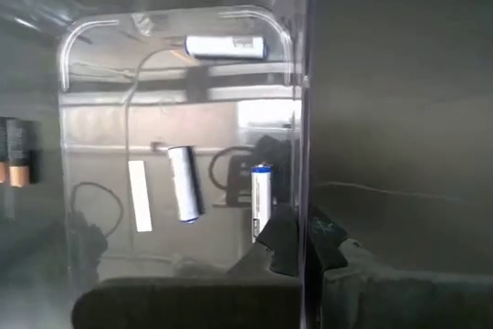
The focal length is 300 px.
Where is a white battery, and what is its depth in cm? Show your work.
Pixel: (181, 153)
Edge pixels: (180, 146), (193, 221)
Apparent span = √((193 - 180)² + (221 - 146)²) = 76 px
Physical span ≈ 4.2 cm
Depth = focal length · physical span / apparent span = 300 · 4.2 / 76 = 16.6 cm
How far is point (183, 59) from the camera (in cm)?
15.8
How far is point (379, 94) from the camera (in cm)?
14.4
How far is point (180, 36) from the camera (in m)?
0.157
